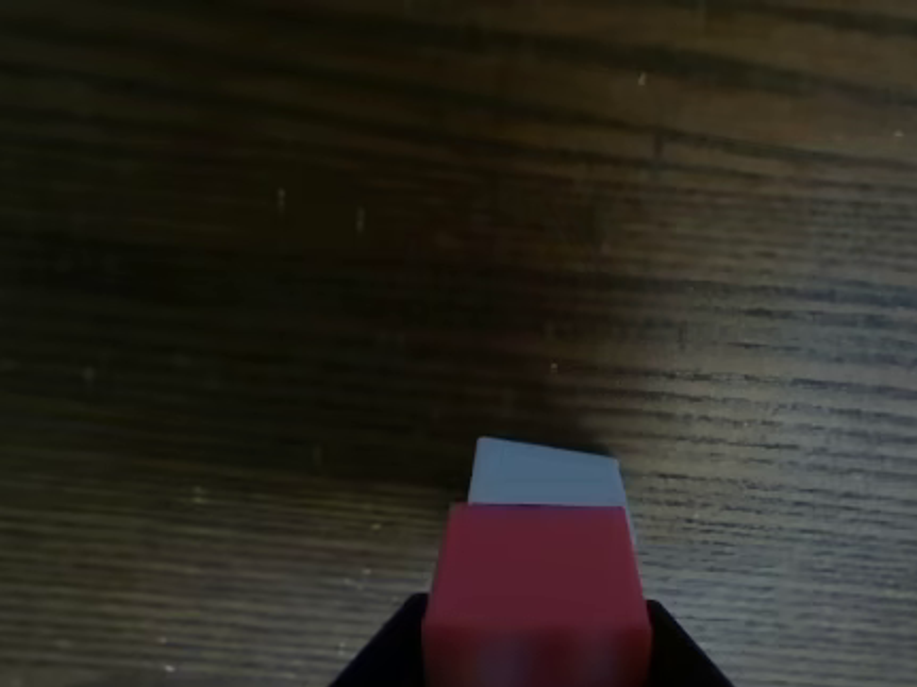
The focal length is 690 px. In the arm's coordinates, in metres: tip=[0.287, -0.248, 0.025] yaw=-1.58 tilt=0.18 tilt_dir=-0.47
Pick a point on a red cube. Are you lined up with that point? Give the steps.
Red cube: pixel (537, 592)
Where the gripper would land: (527, 639)
Gap right in the image ≈ 0.001 m
Gap up in the image ≈ 0.016 m
Image right, in the arm's axes = (cos(yaw), sin(yaw)) = (cos(-1.58), sin(-1.58)) = (-0.009, -1.000)
Image up, in the arm's axes = (-sin(yaw), cos(yaw)) = (1.000, -0.009)
Move = gap right × image right + gap up × image up = 0.001 × (-0.009, -1.000) + 0.016 × (1.000, -0.009) = (0.016, -0.001) m
New position = tip + move = (0.287, -0.248) + (0.016, -0.001) = (0.303, -0.249) m
Distance to move = √(0.016² + (-0.001)²) = 0.016 m
Lined up (within 0.02 m)? 0.016 < 0.02, so yes
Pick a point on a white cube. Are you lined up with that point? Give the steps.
White cube: pixel (545, 479)
Where the gripper would land: (527, 639)
Gap right in the image ≈ 0.003 m
Gap up in the image ≈ 0.012 m
Image right, in the arm's axes = (cos(yaw), sin(yaw)) = (cos(-1.58), sin(-1.58)) = (-0.009, -1.000)
Image up, in the arm's axes = (-sin(yaw), cos(yaw)) = (1.000, -0.009)
Move = gap right × image right + gap up × image up = 0.003 × (-0.009, -1.000) + 0.012 × (1.000, -0.009) = (0.012, -0.003) m
New position = tip + move = (0.287, -0.248) + (0.012, -0.003) = (0.299, -0.251) m
Distance to move = √(0.012² + (-0.003)²) = 0.012 m
Lined up (within 0.02 m)? 0.012 < 0.02, so yes
